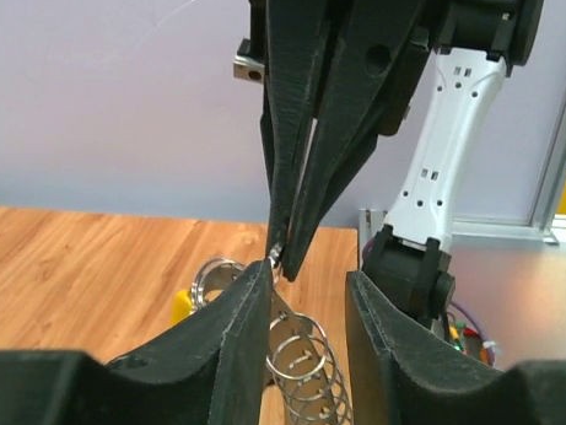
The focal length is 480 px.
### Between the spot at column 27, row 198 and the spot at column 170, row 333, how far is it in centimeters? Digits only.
91.3

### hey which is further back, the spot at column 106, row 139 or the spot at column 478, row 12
spot at column 106, row 139

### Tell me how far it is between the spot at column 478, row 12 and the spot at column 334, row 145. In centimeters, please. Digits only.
35.4

